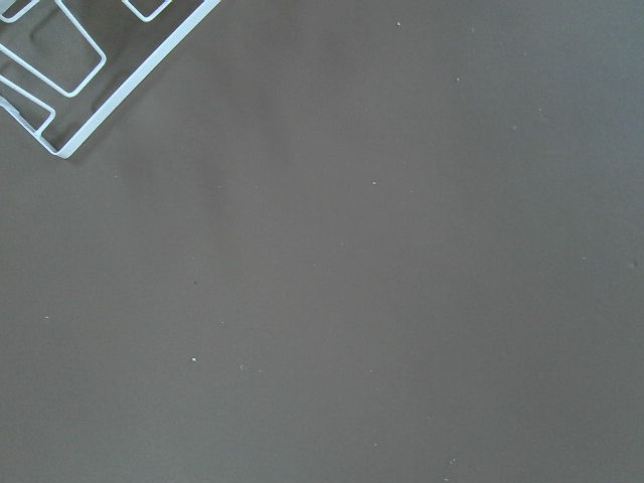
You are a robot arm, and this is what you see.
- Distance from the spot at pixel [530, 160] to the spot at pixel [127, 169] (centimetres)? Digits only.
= 32.6
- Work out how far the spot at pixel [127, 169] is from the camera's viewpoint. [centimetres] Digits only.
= 38.1
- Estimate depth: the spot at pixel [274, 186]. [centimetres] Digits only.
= 37.8
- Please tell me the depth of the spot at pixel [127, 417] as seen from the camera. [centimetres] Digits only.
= 37.2
